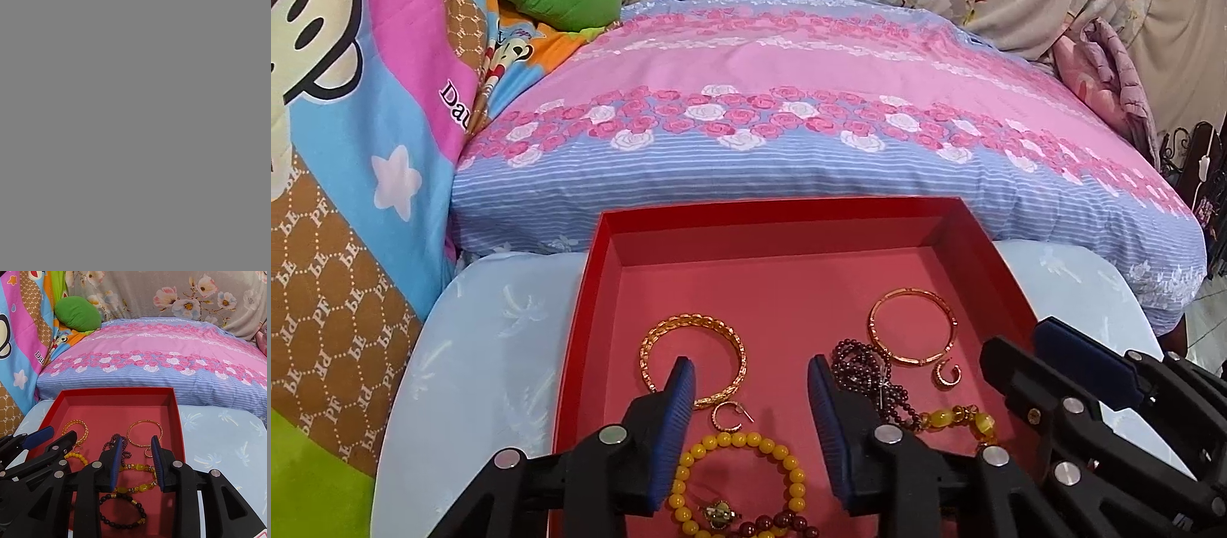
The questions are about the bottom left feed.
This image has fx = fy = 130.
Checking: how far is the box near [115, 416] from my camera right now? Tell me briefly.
Somewhere near 25.0 centimeters.
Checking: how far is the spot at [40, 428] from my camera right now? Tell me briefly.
Somewhere near 18.7 centimeters.
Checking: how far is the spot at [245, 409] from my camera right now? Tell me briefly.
Somewhere near 23.7 centimeters.
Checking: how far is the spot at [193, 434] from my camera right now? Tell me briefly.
Somewhere near 20.4 centimeters.
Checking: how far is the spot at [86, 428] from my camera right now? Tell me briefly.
Somewhere near 22.6 centimeters.
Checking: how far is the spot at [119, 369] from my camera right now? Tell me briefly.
Somewhere near 31.2 centimeters.
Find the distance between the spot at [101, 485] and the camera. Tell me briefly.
Somewhere near 6.2 centimeters.
